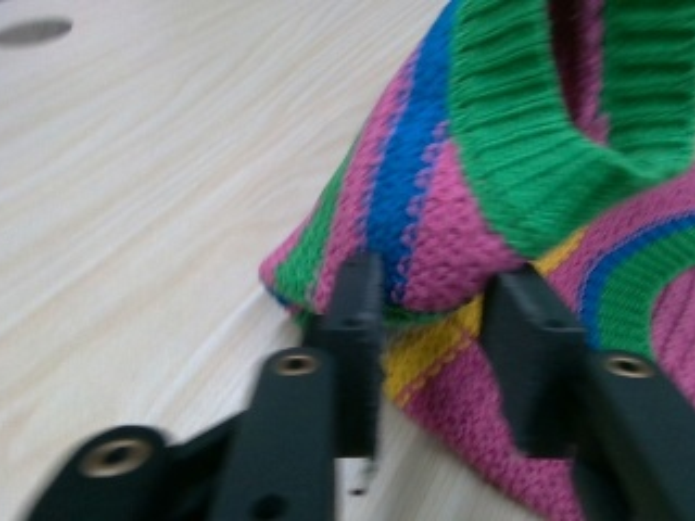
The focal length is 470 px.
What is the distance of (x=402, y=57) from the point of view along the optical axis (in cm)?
28.6

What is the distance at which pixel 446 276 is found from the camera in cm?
9.1

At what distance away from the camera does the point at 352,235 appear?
0.334ft

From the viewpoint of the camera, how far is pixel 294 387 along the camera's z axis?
2.57 inches

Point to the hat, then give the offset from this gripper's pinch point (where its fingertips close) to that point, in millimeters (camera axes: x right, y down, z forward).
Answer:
(441,246), offset (-2, -10, -22)

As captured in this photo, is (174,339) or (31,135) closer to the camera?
(174,339)

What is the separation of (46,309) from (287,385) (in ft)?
0.467

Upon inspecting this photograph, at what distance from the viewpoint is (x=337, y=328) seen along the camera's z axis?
7.3cm

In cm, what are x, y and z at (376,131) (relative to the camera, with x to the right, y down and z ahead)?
(0.6, -2.7, 10.0)

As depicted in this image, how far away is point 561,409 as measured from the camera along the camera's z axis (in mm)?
74

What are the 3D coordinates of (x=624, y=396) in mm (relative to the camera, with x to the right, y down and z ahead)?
(37, 18, 60)

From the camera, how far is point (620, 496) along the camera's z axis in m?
0.059

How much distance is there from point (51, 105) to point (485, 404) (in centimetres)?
28.0

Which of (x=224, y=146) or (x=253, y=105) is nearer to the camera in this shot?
(x=224, y=146)

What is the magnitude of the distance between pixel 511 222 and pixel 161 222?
155mm

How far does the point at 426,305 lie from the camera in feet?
0.314

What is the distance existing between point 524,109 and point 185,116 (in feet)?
0.699

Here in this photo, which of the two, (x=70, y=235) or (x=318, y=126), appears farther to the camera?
(x=318, y=126)
